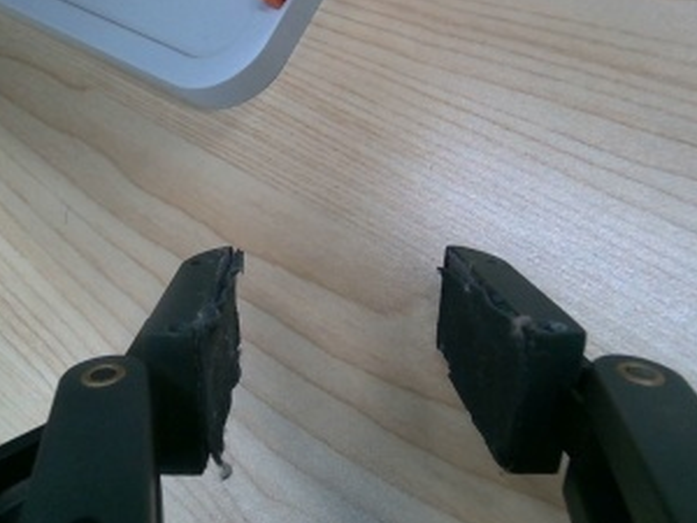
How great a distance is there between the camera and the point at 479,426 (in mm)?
86

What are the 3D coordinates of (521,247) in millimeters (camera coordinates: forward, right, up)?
(118, 39, 3)

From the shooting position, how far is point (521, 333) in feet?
0.235

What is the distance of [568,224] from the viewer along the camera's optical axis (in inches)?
4.58

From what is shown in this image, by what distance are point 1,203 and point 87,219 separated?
0.040 meters

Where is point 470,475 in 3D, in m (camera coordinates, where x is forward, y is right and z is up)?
(0.113, 0.026, -0.047)

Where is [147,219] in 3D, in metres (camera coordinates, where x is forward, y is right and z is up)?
(0.146, -0.060, 0.012)

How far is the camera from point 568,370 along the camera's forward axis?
0.072 metres

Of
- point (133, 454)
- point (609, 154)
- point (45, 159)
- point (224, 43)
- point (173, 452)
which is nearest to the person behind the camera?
point (133, 454)

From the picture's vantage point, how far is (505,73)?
126 millimetres

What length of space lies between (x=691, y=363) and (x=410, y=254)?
0.060 m

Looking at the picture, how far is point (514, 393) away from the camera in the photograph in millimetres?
75

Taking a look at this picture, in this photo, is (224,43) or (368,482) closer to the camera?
(368,482)

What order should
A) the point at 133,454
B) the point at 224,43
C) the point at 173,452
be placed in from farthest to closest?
the point at 224,43
the point at 173,452
the point at 133,454

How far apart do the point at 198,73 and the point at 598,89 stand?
10.0cm

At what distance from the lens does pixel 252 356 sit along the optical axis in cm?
13.0

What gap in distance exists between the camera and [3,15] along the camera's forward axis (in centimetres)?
17.8

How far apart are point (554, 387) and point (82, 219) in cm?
14.1

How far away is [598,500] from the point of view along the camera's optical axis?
0.226ft

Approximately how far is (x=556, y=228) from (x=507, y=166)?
18 mm

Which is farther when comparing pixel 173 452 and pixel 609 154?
pixel 609 154

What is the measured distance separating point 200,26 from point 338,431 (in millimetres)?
117

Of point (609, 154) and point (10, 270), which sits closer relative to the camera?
point (609, 154)
